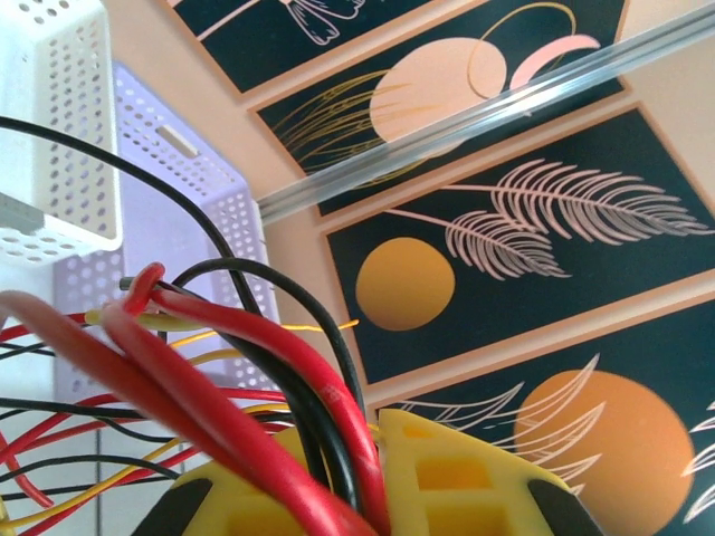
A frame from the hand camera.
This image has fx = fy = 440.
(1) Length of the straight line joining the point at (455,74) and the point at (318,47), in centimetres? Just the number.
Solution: 25.2
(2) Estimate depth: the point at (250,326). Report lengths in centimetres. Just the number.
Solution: 7.2
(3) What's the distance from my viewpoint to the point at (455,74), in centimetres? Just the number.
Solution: 75.2
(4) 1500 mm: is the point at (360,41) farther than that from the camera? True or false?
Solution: False
